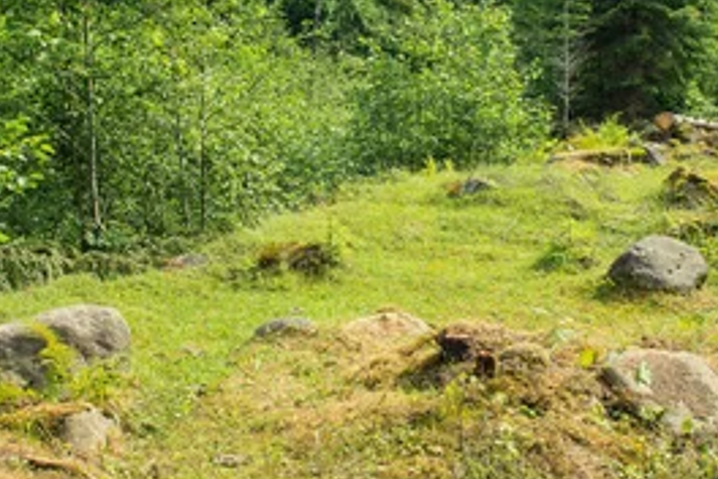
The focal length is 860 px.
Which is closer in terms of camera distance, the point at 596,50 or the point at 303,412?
the point at 303,412

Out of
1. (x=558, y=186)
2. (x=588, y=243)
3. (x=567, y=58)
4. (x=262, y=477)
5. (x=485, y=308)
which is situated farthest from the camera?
(x=567, y=58)

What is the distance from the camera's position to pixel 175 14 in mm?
12048

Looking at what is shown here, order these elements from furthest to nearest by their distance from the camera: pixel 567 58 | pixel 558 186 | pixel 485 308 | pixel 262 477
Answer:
pixel 567 58, pixel 558 186, pixel 485 308, pixel 262 477

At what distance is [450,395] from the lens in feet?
21.6

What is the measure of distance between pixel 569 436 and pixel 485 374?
2.91ft

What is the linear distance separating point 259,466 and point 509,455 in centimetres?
181

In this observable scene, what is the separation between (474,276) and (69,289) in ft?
16.8

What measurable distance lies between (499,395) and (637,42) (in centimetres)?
1953

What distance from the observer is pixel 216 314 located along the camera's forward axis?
9799 millimetres

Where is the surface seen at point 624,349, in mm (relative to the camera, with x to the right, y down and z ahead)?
(2228, 901, 7418)

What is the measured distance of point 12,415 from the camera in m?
6.41

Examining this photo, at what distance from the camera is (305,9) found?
42.7 meters

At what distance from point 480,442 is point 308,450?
1302 mm

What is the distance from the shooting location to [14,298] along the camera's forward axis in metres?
10.0

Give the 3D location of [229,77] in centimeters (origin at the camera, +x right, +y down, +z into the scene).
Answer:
(-201, -253, 1315)

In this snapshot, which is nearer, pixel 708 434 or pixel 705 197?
pixel 708 434

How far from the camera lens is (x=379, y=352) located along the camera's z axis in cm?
800

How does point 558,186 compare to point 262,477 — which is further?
point 558,186

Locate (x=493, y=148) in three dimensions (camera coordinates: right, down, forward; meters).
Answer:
(2.90, -1.99, 18.43)

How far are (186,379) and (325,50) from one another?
33.2 metres

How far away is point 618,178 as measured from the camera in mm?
16277

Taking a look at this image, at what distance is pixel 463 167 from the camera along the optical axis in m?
18.2
